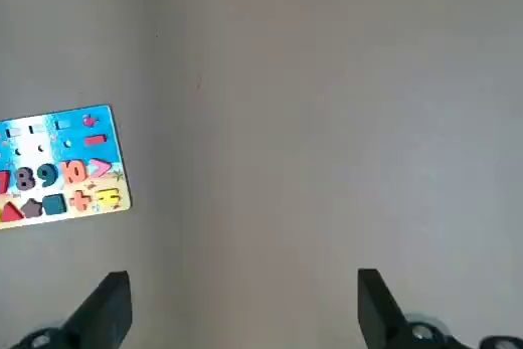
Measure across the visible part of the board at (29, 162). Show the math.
Real span ≈ 17.7 cm
Edges: (23, 118), (39, 222)
Span in pixels = √((39 − 23)² + (222 − 118)²) = 105 px
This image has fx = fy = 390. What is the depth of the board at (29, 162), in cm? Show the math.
Distance = focal length × real span / span in pixels = 390 × 17.7 / 105 = 65.7 cm
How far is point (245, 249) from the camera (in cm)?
66.5
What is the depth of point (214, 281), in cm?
67.2
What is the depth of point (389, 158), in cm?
64.5
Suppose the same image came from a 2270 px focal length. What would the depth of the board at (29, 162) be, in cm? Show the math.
Distance = focal length × real span / span in pixels = 2270 × 17.7 / 105 = 382.7 cm
